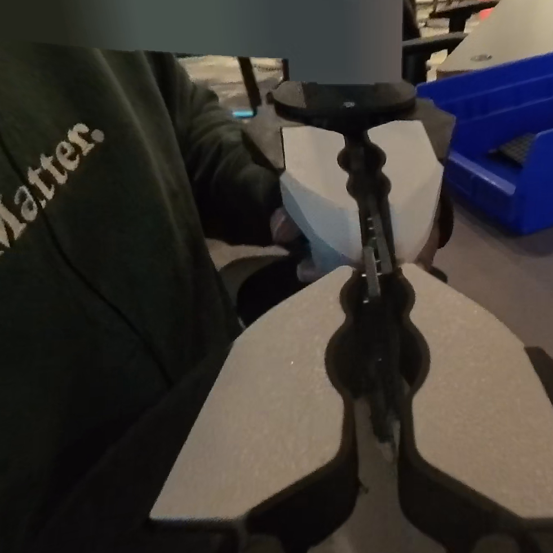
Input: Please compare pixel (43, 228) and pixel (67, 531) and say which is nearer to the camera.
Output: Pixel (67, 531)
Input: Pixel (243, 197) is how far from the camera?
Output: 0.370 m
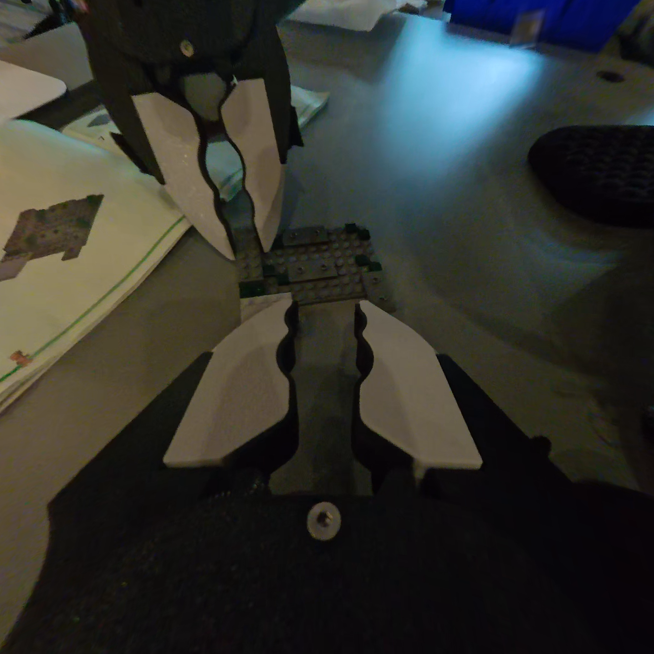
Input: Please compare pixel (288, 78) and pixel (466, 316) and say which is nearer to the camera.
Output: Pixel (288, 78)
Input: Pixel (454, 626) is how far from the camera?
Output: 0.039 m
